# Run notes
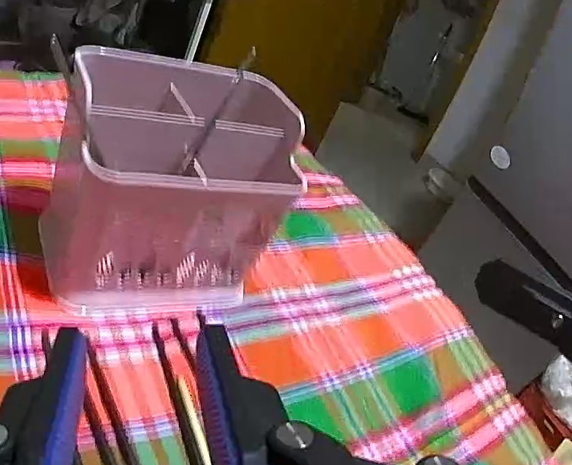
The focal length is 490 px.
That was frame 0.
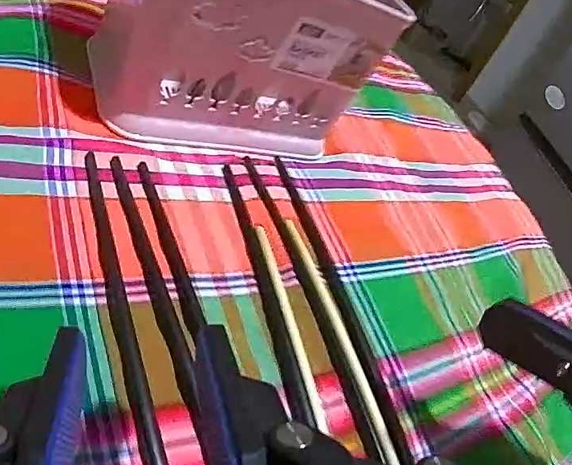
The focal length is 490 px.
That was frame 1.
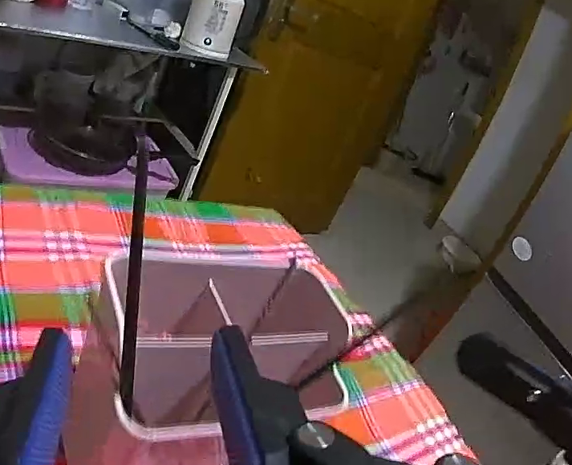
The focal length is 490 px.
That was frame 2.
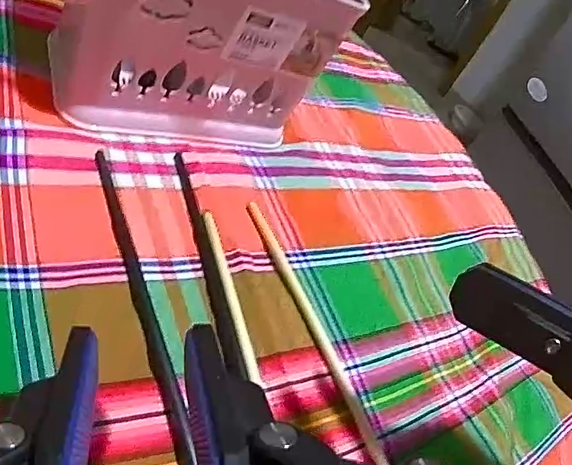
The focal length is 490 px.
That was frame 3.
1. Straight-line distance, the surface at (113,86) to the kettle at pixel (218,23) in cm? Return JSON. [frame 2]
{"estimate_cm": 46.0}
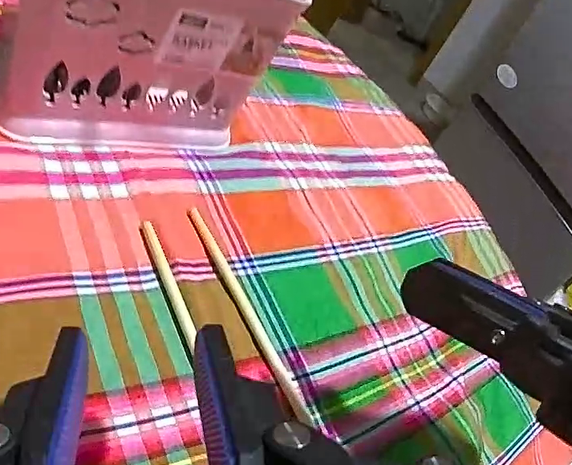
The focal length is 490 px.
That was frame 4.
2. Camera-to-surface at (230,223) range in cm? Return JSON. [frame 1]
{"estimate_cm": 23.4}
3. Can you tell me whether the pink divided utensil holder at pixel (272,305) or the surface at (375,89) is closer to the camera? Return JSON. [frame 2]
{"estimate": "pink divided utensil holder at pixel (272,305)"}
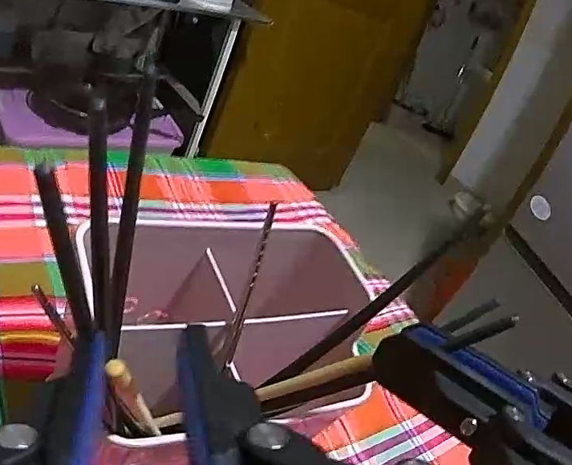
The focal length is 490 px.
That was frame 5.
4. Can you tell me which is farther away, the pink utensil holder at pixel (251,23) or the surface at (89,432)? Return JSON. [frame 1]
{"estimate": "pink utensil holder at pixel (251,23)"}
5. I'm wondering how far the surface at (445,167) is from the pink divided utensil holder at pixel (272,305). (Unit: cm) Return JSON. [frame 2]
{"estimate_cm": 399.6}
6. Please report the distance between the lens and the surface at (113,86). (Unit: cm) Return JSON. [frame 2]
{"estimate_cm": 147.7}
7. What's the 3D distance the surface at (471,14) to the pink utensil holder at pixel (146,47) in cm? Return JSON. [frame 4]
{"estimate_cm": 299.4}
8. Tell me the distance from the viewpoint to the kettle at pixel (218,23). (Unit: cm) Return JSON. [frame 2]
{"estimate_cm": 123.3}
